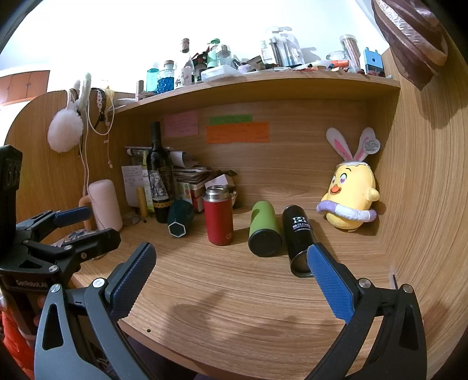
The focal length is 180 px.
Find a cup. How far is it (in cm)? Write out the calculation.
Position in the image: (218, 216)
Edges: (217, 185), (220, 245)
Apparent size = sqrt((220 - 217)^2 + (245 - 185)^2) = 60 px
Actual size: about 13.5 cm
Distance = focal length * actual size / apparent size = 180 * 13.5 / 60 = 40.5 cm
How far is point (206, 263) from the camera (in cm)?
33.9
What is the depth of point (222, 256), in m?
0.360
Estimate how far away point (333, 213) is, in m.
0.378
